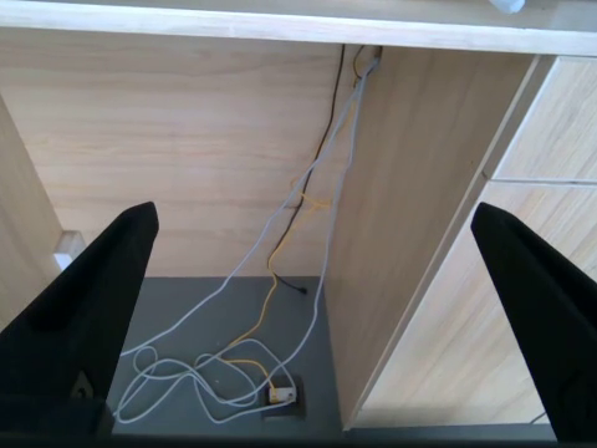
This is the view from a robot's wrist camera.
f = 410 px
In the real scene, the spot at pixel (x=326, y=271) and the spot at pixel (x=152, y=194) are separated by 53 cm, point to point.
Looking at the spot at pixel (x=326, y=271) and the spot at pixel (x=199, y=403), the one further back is the spot at pixel (x=326, y=271).
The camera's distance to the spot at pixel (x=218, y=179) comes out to 103 cm.
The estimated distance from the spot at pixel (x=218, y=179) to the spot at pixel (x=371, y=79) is 43 cm.
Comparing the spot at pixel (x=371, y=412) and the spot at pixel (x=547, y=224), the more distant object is the spot at pixel (x=371, y=412).
